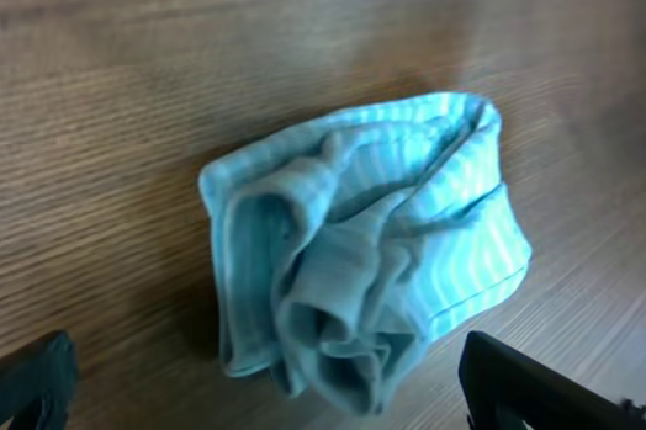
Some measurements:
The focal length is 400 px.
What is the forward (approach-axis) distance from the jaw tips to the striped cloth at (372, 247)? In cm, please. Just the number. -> 5.1
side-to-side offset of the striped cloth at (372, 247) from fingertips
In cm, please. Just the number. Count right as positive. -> 3.7
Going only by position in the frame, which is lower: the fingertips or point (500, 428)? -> point (500, 428)
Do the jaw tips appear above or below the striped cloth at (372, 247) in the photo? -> below
